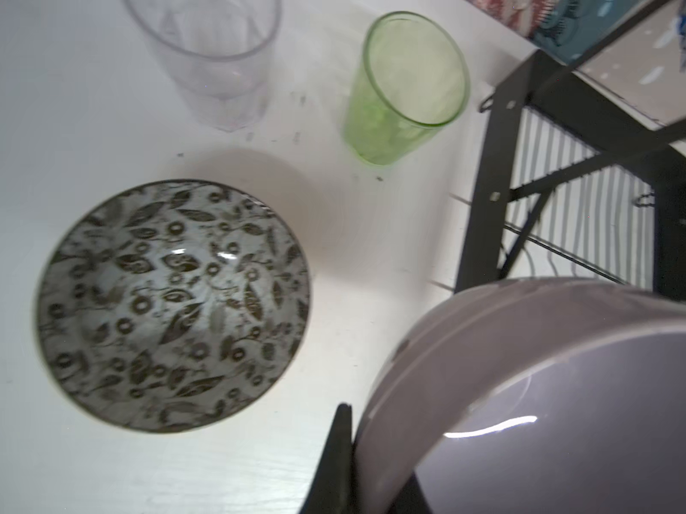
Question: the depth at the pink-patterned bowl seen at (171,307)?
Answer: About 18.6 centimetres.

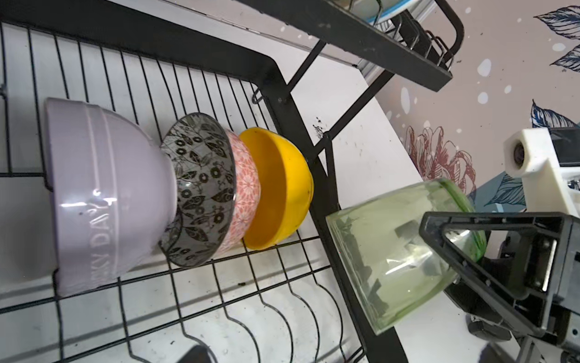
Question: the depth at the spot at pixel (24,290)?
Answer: About 24.1 centimetres.

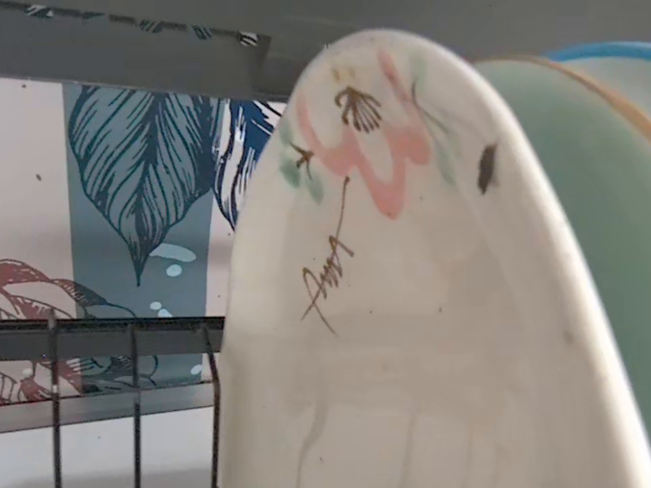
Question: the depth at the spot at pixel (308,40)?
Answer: About 19.3 centimetres.

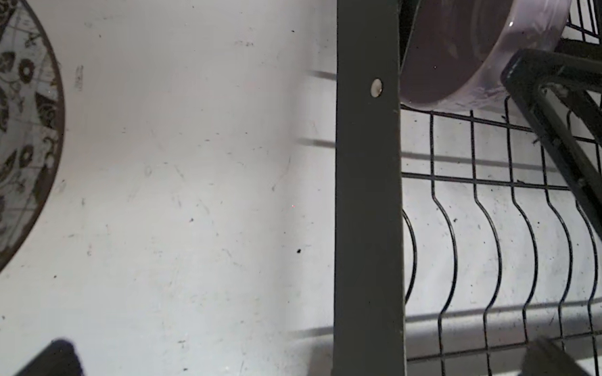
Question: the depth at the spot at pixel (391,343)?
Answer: About 19.1 centimetres.

